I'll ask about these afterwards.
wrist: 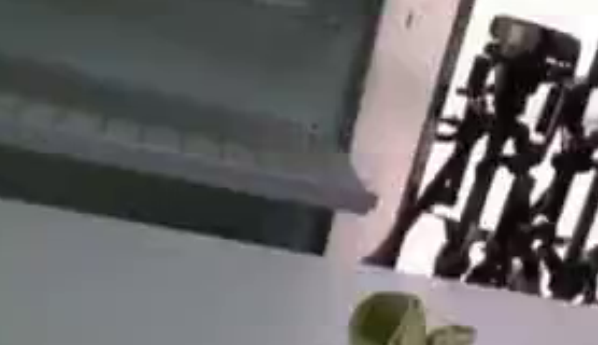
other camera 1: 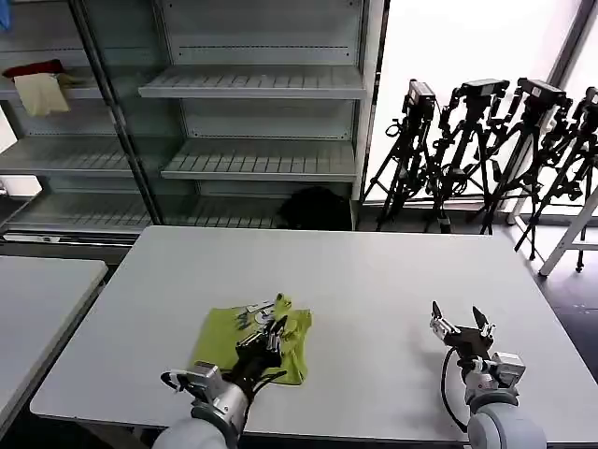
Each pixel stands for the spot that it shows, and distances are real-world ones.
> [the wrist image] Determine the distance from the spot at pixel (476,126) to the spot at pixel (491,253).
The estimated distance from the spot at pixel (491,253) to the spot at pixel (476,126) is 0.26 meters.
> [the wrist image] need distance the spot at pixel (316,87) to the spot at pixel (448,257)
Measured in 3D, the distance from the spot at pixel (316,87) to the spot at pixel (448,257) is 0.43 meters.
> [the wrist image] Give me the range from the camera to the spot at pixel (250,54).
The camera sees the spot at pixel (250,54) at a depth of 1.41 meters.
